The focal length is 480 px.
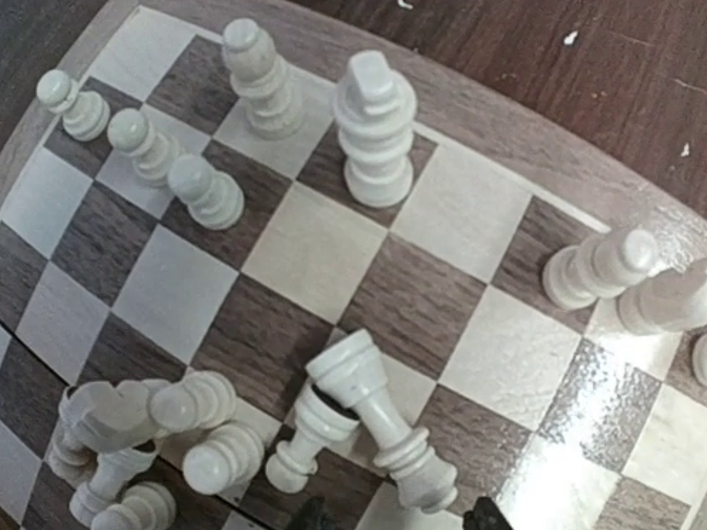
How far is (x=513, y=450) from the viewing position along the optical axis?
4.58 inches

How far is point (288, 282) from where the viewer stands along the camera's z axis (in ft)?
0.423

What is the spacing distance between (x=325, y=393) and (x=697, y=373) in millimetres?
107

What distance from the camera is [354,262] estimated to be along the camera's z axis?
0.422 feet

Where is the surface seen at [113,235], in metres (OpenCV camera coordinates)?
(-0.074, -0.009, 0.136)

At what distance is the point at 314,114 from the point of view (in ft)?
0.453

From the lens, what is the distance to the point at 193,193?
11.0 cm

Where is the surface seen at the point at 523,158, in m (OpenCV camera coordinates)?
(0.049, -0.031, 0.131)

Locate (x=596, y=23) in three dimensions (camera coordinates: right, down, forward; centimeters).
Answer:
(9.9, -10.2, 16.5)

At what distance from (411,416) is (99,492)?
0.089 m

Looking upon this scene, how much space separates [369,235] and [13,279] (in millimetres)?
121

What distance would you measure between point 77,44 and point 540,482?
0.707ft

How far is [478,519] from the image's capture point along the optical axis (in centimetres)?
8.2

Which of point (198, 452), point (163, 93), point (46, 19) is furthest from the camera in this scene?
point (46, 19)

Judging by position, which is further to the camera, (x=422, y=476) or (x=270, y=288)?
(x=270, y=288)

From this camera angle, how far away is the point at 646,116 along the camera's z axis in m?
0.157

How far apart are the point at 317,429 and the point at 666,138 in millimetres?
163

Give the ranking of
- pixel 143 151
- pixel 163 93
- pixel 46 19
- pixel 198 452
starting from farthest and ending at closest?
pixel 46 19 → pixel 163 93 → pixel 143 151 → pixel 198 452

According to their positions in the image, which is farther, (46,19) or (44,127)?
(46,19)

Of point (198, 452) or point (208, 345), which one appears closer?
point (198, 452)

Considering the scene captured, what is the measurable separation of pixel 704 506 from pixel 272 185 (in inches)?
6.49

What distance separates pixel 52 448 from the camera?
11.5cm

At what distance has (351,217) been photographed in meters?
0.131
